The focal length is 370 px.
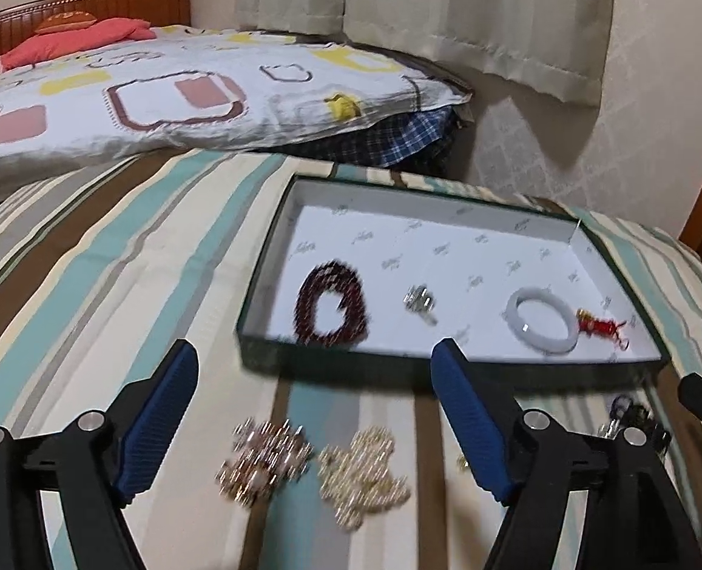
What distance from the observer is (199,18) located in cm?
188.4

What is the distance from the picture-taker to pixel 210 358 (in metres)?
0.220

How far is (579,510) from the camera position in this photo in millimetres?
164

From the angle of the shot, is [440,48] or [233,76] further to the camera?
[440,48]

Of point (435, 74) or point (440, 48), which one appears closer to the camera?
point (440, 48)

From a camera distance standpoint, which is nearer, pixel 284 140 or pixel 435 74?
pixel 284 140

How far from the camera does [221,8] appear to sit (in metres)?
1.699

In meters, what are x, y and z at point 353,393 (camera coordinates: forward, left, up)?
(0.219, -0.002, -0.065)

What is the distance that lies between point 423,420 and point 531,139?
3.109ft

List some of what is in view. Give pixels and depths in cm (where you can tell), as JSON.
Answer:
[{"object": "white bangle", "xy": [542, 319]}, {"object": "striped cloth", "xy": [86, 293], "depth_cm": 23.7}, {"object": "shallow white-lined box", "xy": [459, 325], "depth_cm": 27.4}, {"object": "red-and-gold charm", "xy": [600, 327], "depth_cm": 27.7}, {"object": "silver brooch", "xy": [420, 301], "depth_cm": 27.8}, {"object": "dark red bead bracelet", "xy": [330, 304]}]

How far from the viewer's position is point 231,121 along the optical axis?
0.584 metres

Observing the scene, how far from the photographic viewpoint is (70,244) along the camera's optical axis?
0.276m

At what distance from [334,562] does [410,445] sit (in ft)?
0.259

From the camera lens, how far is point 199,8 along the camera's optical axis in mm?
1831

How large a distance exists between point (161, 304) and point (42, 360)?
100mm

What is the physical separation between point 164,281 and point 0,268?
0.599 feet

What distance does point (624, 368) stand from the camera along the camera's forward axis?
216 millimetres

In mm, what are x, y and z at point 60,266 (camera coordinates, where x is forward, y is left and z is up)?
(251, 249, 10)
